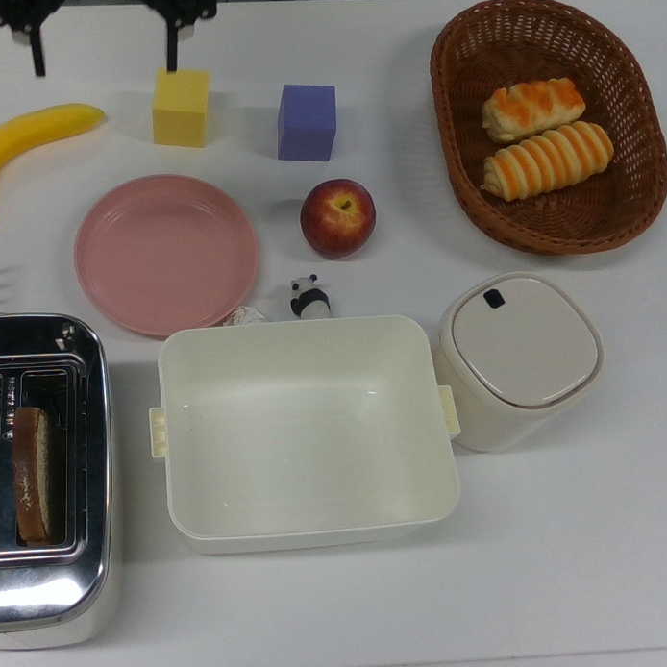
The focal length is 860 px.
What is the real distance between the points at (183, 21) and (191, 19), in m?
0.009
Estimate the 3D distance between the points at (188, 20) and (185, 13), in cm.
0.5
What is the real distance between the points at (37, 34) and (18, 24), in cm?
2.2
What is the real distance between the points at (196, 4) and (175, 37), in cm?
3.0
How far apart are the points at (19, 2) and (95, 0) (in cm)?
5.4
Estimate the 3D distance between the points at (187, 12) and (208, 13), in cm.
1.4
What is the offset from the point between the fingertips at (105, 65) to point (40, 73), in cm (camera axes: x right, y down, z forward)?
-4.3, 1.0, -1.4
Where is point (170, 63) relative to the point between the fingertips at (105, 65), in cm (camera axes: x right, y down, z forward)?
4.7, 0.1, -0.9
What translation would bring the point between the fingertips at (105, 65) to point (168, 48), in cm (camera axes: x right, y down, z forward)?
4.6, -0.6, -2.0
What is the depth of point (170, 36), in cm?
58.4
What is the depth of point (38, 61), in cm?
59.1
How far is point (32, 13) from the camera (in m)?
0.557
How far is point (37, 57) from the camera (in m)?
0.588
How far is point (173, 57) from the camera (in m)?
0.600
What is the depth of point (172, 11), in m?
0.567
